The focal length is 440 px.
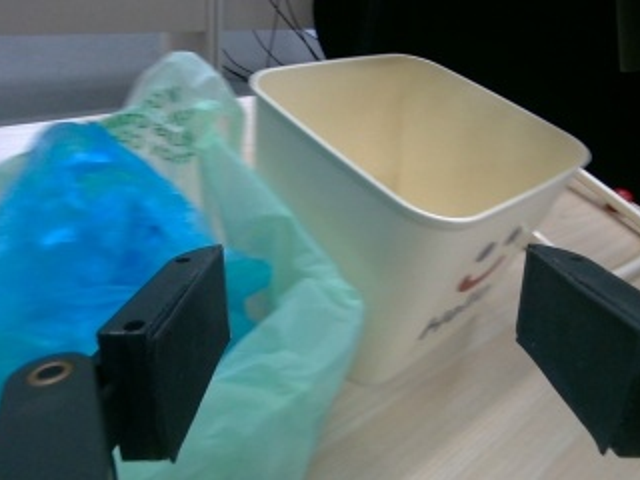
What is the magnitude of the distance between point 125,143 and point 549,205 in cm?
23.5

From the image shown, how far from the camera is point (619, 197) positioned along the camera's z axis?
1.548 feet

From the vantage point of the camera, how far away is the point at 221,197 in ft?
0.812

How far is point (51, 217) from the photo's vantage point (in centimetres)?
20.0

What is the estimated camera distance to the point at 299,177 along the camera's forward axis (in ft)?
0.750

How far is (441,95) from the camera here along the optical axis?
312 mm

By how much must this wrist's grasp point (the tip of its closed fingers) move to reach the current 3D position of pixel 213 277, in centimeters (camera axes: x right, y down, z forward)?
(-3.8, 0.0, -1.9)

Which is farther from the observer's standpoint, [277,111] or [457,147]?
[457,147]

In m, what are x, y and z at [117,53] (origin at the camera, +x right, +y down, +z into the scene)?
(-0.983, -0.910, 2.145)

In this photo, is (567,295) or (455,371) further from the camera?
(455,371)

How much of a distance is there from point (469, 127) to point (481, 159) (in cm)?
2.4

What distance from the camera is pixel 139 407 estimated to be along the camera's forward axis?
0.070m

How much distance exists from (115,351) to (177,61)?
0.219 metres

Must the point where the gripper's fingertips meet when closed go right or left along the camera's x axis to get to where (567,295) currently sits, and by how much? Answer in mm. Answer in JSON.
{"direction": "right", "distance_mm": 33}

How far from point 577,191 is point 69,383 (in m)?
0.572

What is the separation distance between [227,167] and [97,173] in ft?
0.211

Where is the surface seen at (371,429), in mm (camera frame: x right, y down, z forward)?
(30, 111, 254)

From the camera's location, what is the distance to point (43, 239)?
0.644 feet

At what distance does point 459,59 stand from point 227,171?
3.844 ft

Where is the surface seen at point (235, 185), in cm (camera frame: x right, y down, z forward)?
(-4.6, -3.0, 24.0)

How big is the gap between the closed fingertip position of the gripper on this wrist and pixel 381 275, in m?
0.102

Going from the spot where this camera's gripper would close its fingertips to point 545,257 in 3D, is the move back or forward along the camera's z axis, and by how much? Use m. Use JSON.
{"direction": "back", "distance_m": 0.023}

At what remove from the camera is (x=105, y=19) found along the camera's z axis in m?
1.438

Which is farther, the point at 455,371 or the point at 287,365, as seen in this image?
the point at 455,371

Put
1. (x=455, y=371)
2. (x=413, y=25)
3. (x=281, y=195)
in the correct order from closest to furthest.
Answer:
(x=281, y=195), (x=455, y=371), (x=413, y=25)

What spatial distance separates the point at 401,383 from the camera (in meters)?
0.280

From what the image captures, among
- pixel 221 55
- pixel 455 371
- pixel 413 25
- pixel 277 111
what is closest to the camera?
pixel 277 111
